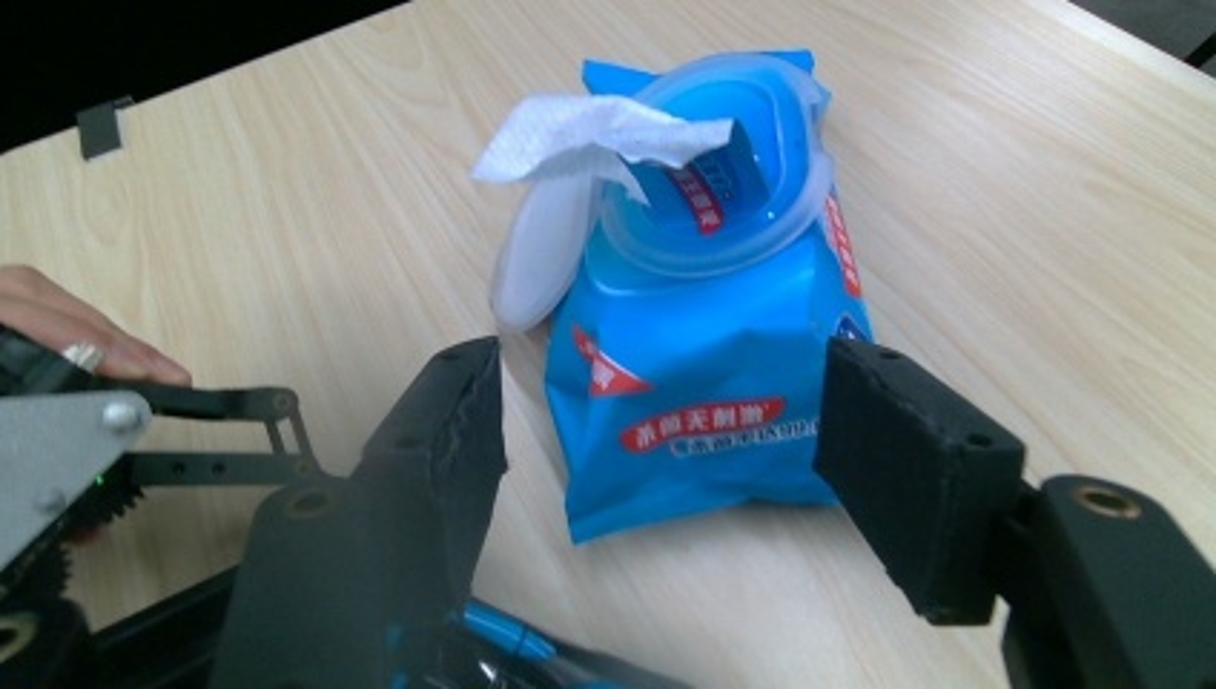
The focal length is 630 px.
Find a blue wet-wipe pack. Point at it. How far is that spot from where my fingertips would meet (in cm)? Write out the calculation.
Where the fingertips would meet: at (657, 379), depth ~ 11.2 cm
Blue wet-wipe pack: at (706, 305), depth ~ 17.9 cm
Forward = object depth - fingertip depth = 17.9 - 11.2 = 6.7 cm
Right of the fingertips ~ 2.0 cm
Down from the fingertips ~ -1.7 cm
Distance = sqrt(forward**2 + right**2 + down**2) = sqrt(6.7**2 + 2.0**2 + (-1.7)**2) = 7.2 cm
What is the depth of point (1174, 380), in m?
0.237
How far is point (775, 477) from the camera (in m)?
0.193
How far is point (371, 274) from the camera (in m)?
0.293
